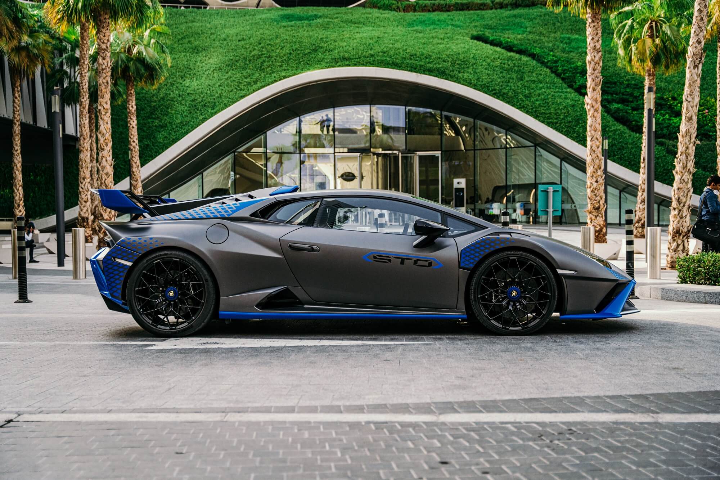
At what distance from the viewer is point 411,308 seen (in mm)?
6105

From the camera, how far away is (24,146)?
36656 millimetres

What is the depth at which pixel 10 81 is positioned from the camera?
91.2 ft

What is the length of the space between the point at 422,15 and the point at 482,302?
1638 inches

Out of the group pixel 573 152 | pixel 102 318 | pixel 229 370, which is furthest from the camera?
pixel 573 152

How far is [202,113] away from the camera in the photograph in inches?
1417

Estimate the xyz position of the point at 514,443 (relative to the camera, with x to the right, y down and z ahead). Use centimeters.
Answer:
(78, 102, 331)

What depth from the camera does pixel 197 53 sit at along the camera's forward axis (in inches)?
1550

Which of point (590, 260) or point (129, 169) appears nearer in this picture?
point (590, 260)

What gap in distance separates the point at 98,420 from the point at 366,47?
36.2m

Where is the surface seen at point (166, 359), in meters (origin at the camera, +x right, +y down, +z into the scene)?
(-1.59, 0.99, 5.41)

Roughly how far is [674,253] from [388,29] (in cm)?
3013

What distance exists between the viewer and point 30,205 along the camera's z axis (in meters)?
38.6

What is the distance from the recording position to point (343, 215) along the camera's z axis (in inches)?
251

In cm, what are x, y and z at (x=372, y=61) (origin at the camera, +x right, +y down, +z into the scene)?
(71, -985, 3638)

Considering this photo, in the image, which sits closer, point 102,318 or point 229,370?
point 229,370

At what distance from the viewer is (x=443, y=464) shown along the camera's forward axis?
3025 mm

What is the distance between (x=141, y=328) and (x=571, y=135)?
3185 cm

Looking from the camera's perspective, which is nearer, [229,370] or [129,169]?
[229,370]

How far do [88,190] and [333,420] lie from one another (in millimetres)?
20232

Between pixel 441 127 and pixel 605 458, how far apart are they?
35.2 m

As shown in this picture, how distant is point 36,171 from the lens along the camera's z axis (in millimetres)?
38969

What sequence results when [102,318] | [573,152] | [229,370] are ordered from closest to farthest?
[229,370], [102,318], [573,152]
